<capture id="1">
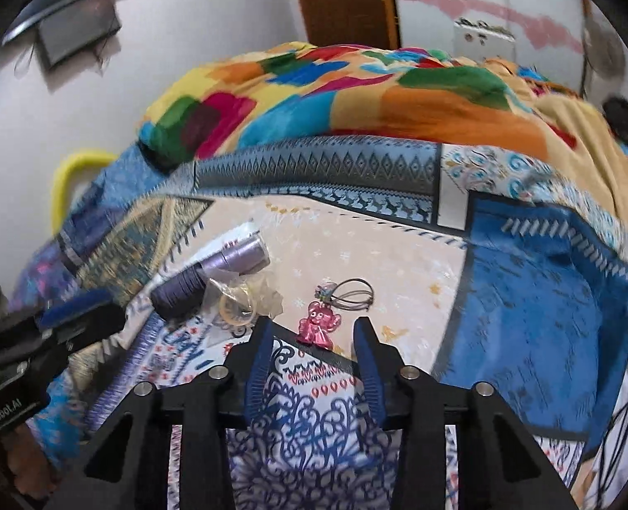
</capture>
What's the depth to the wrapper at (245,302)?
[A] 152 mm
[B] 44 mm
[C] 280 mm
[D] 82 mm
[A] 152 mm

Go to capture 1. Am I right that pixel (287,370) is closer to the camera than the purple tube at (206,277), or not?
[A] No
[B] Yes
[B] Yes

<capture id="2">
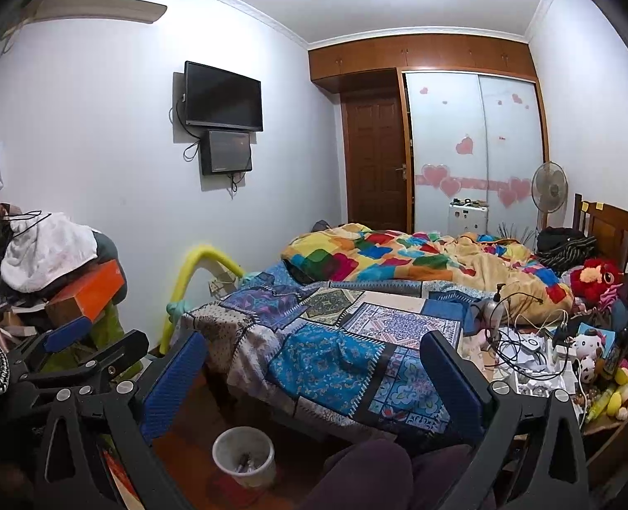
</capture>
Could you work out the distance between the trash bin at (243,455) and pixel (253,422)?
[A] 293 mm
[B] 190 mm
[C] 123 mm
[B] 190 mm

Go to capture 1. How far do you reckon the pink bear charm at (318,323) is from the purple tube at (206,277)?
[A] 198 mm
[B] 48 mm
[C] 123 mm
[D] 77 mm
[D] 77 mm

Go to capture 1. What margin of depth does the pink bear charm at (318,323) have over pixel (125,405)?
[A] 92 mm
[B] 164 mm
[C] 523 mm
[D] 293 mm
[A] 92 mm

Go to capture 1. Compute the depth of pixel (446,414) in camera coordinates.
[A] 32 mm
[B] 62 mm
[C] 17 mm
[B] 62 mm

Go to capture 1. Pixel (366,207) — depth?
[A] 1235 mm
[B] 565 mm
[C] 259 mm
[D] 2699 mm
[C] 259 mm

